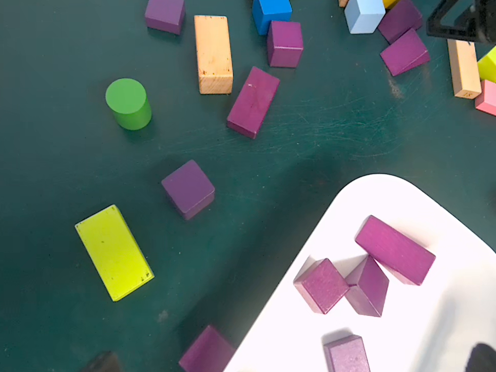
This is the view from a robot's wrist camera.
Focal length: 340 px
(1) How far forward, along the gripper's axis, is the purple cube at (383,240) from the tips of the jaws? A rough figure will do.
Solution: 7 inches along the approach axis.
(2) Tell me if the tool tip is pointed at the purple cube at (383,240) with no more than 2 inches of miss. Answer yes or no.
Solution: No
